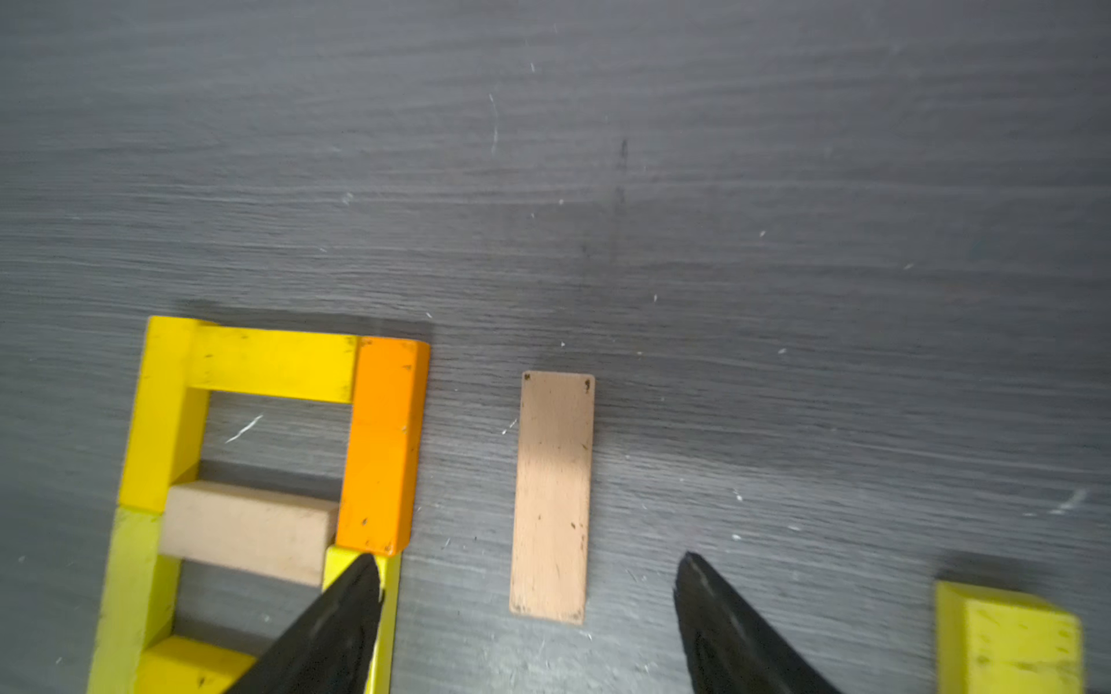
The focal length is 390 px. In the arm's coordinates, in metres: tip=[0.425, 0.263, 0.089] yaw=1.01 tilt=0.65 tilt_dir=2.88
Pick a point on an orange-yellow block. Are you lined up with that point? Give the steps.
Orange-yellow block: pixel (391, 367)
Going straight down, the gripper lands at: (572, 512)
Gap right in the image ≈ -0.080 m
Gap up in the image ≈ 0.055 m
Image right, in the arm's axes = (cos(yaw), sin(yaw)) = (cos(1.01), sin(1.01)) = (0.532, 0.847)
Image up, in the arm's axes = (-sin(yaw), cos(yaw)) = (-0.847, 0.532)
Move = gap right · image right + gap up · image up = -0.080 · (0.532, 0.847) + 0.055 · (-0.847, 0.532) = (-0.089, -0.038) m
New position = tip + move = (0.425, 0.263) + (-0.089, -0.038) = (0.336, 0.225) m
Distance to move = √((-0.089)² + (-0.038)²) = 0.097 m
Lined up (within 0.02 m)? 0.097 ≥ 0.02, so no
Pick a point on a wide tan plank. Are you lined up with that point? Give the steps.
Wide tan plank: pixel (557, 396)
Going straight down, the gripper lands at: (572, 512)
Gap right in the image ≈ -0.005 m
Gap up in the image ≈ 0.042 m
Image right, in the arm's axes = (cos(yaw), sin(yaw)) = (cos(1.01), sin(1.01)) = (0.532, 0.847)
Image up, in the arm's axes = (-sin(yaw), cos(yaw)) = (-0.847, 0.532)
Move = gap right · image right + gap up · image up = -0.005 · (0.532, 0.847) + 0.042 · (-0.847, 0.532) = (-0.038, 0.018) m
New position = tip + move = (0.425, 0.263) + (-0.038, 0.018) = (0.387, 0.281) m
Distance to move = √((-0.038)² + 0.018²) = 0.042 m
Lined up (within 0.02 m)? 0.042 ≥ 0.02, so no
